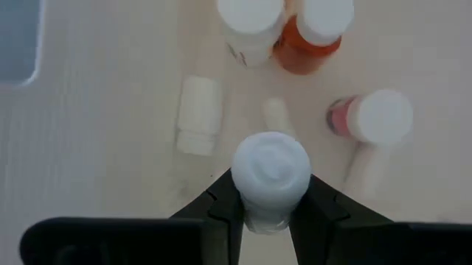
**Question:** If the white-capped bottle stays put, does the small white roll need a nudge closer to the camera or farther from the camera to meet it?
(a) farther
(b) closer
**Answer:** (a) farther

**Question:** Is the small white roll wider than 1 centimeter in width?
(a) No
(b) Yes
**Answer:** (b) Yes

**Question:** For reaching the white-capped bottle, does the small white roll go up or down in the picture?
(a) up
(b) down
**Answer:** (a) up

